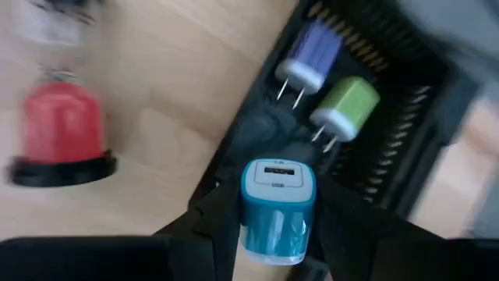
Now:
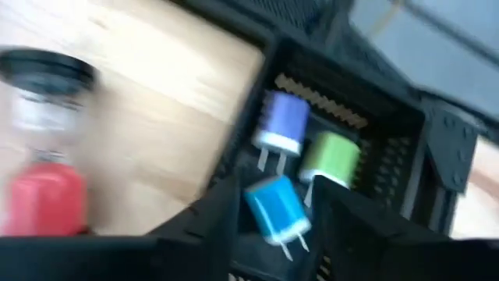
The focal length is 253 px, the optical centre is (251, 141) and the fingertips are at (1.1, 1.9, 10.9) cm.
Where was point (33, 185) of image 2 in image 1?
[48, 105]
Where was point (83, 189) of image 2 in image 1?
[100, 112]
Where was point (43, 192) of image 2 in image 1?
[59, 113]
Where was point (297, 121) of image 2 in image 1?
[326, 57]
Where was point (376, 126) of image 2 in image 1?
[396, 72]
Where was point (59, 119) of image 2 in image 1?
[70, 33]
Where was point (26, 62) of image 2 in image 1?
out of view
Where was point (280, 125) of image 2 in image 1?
[307, 59]
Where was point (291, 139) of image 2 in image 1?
[317, 76]
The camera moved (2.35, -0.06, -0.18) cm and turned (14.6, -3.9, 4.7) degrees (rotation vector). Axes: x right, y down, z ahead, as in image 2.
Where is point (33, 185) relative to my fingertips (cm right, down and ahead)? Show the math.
In image 1: (48, 105)
Lens distortion: small
Without the rotation = (48, 105) rotated by (-14.6, 3.9, -4.7) degrees = (75, 185)
Shift in x = 75 − 33 = 42 px
Pixels from centre = 75 − 251 = -176 px
Depth = (focal length × move right − pixels from centre × move ahead) / shift = (253 × 2.35 − (-176) × (-0.18)) / 42 = (594.55 − 31.68) / 42 = 562.87 / 42 = 13.4 cm
Right of the camera ≈ -11.7 cm
Down from the camera ≈ 2.3 cm
From the fingertips = (right, down, depth) − fingertips = (-11.7, 2.3, 13.4) − (1.1, 1.9, 10.9) = (-12.8, 0.4, 2.5) cm
Between the fingers? no
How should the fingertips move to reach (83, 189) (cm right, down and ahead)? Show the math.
In image 1: (100, 112)
Lens distortion: small
Without the rotation = (100, 112) rotated by (-14.6, 3.9, -4.7) degrees = (122, 188)
Shift in x = 122 − 83 = 39 px
Pixels from centre = 122 − 251 = -129 px
Depth = (focal length × move right − pixels from centre × move ahead) / shift = (253 × 2.35 − (-129) × (-0.18)) / 39 = (594.55 − 23.22) / 39 = 571.33 / 39 = 14.6 cm
Right of the camera = (x − centre x) × depth / focal length = (83 − 251) × 14.6 / 253 = -9.7 cm
Down from the camera = (y − centre y) × depth / focal length = (189 − 141) × 14.6 / 253 = 2.8 cm
From the fingertips = (right, down, depth) − fingertips = (-9.7, 2.8, 14.6) − (1.1, 1.9, 10.9) = (-10.8, 0.9, 3.7) cm
Between the fingers? no
